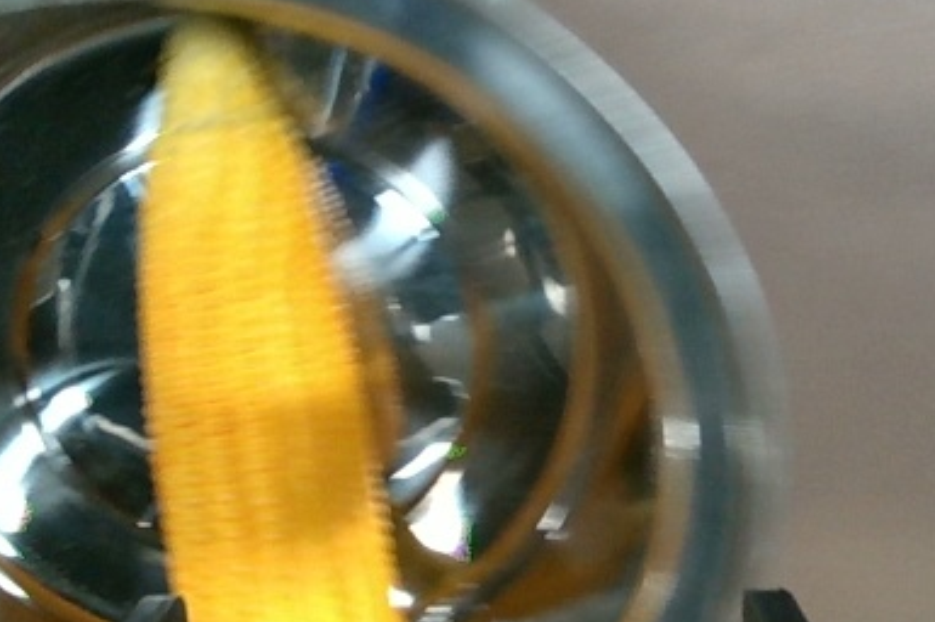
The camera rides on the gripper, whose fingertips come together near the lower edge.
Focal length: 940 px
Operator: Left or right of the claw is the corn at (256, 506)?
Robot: Left, as far as I can tell.
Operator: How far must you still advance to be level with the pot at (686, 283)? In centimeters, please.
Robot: 2.2 cm ahead.
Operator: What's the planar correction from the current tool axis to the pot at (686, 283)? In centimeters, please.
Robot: Move the gripper 4.0 cm to the right and 5.4 cm up.
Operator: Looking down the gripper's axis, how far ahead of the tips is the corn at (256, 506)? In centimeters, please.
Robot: Roughly 6.0 cm ahead of the tips.
